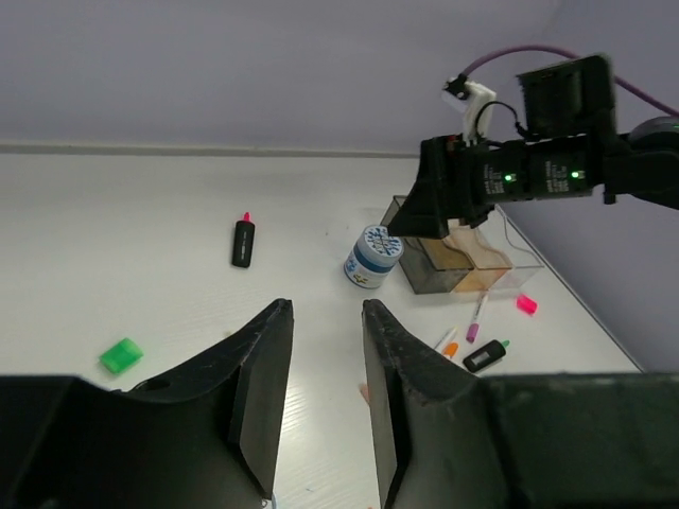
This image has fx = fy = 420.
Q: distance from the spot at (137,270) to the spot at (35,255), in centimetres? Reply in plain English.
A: Straight-line distance, the spot at (137,270) to the spot at (35,255): 10.4 cm.
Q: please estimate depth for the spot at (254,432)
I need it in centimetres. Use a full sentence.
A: The camera sees the spot at (254,432) at a depth of 9.3 cm.
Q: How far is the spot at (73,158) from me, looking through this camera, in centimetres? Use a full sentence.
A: From the lens, the spot at (73,158) is about 56.3 cm away.
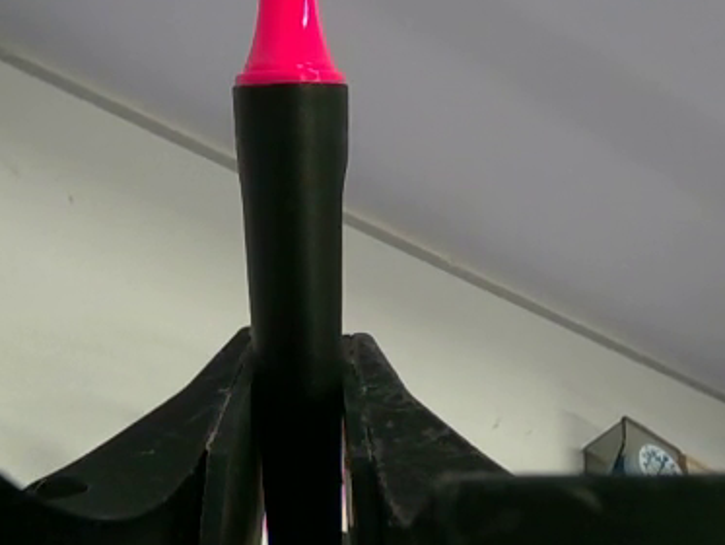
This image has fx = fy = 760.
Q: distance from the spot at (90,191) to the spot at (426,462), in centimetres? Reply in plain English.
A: Straight-line distance, the spot at (90,191) to the spot at (426,462): 65.6 cm.
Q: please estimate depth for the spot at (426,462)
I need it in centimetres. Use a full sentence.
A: The camera sees the spot at (426,462) at a depth of 8.3 cm.
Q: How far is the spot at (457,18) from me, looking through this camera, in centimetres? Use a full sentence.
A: From the lens, the spot at (457,18) is about 71.9 cm away.
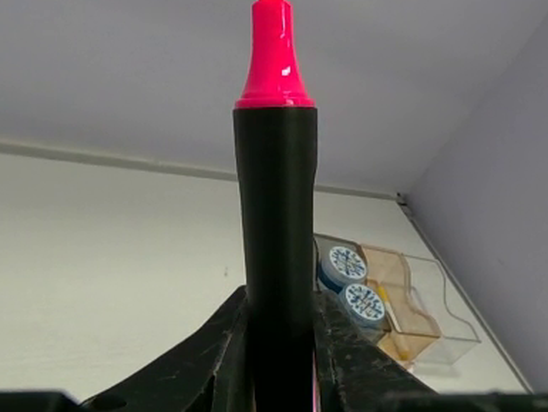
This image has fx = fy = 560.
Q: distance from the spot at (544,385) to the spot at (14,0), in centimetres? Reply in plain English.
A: Straight-line distance, the spot at (544,385) to the spot at (14,0): 91.9 cm.
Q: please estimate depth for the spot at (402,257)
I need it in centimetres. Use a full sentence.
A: The camera sees the spot at (402,257) at a depth of 82.8 cm.
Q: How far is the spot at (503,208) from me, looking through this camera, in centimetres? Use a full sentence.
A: From the lens, the spot at (503,208) is about 96.6 cm away.
